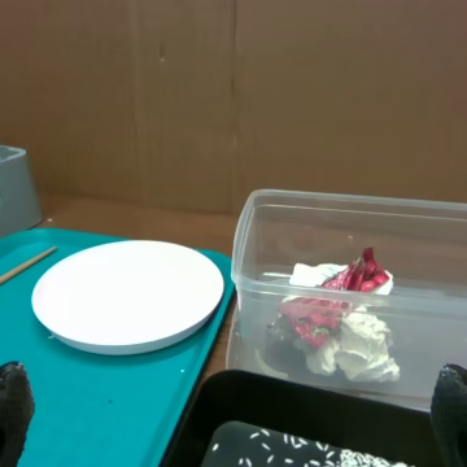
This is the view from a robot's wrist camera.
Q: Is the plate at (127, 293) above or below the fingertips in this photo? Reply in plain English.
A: The plate at (127, 293) appears above the fingertips in the photo.
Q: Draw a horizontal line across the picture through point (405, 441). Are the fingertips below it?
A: No.
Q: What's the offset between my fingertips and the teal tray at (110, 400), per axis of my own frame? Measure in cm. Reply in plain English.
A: In the tool frame, the teal tray at (110, 400) is offset from the fingertips by 9.1 cm left, 17.6 cm down and 16.3 cm forward.
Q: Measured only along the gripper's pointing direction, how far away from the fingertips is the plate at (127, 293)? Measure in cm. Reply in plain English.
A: Counting only the direction the gripper points, the plate at (127, 293) is ahead of the jaw tips by 29.6 cm.
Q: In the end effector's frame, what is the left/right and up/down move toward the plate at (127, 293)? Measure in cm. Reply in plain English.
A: The in-plane displacement from the gripper axis to the plate at (127, 293) amounts to 10.7 cm left and 16.8 cm down.
